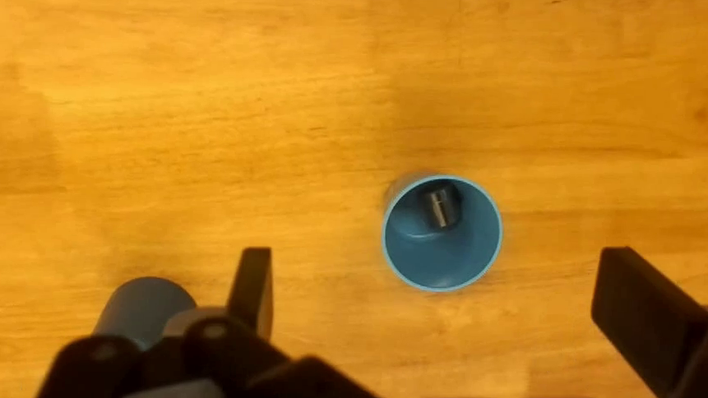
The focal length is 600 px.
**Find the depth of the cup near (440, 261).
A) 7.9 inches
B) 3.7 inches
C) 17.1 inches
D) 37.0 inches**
C) 17.1 inches

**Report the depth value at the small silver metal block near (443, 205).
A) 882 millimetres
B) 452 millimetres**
B) 452 millimetres

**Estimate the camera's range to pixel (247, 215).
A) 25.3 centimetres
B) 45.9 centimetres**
B) 45.9 centimetres

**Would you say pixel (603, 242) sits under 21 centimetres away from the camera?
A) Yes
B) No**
B) No

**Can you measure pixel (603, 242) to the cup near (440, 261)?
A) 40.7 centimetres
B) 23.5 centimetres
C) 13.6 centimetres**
C) 13.6 centimetres

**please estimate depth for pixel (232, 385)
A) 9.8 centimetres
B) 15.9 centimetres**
A) 9.8 centimetres

